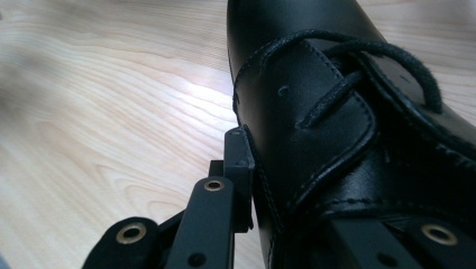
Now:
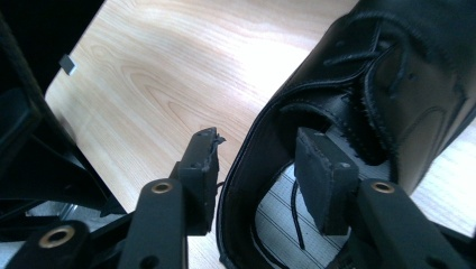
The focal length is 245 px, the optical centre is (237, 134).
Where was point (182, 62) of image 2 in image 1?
[29, 73]
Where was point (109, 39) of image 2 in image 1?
out of view
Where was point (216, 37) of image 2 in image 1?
[54, 49]
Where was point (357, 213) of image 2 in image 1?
on the gripper
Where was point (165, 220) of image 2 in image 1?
on the gripper
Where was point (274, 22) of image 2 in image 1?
[94, 31]
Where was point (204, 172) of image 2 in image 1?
on the gripper
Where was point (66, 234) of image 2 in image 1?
on the gripper
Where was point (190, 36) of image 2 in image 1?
[37, 50]
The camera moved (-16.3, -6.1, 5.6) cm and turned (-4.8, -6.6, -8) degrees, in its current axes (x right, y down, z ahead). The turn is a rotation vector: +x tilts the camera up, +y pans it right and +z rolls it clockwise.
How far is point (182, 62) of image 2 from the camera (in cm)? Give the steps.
In image 1: (29, 73)
Lens distortion: small
With the camera's turn undone = (29, 73) rotated by (4.8, 6.6, 8) degrees = (79, 32)
Parallax in x = 79 - 182 = -103 px
Pixels from centre = 79 - 237 = -158 px
Depth = (focal length * move right - pixels from centre * move ahead) / parallax = (245 * (-16.3) - (-158) * 5.6) / (-103) = (-3993.5 - (-884.8)) / (-103) = -3108.7 / (-103) = 30.2 cm
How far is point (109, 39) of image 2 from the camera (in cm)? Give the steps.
In image 1: out of view, so can't triangulate
Depth by eye ~ 38.1 cm
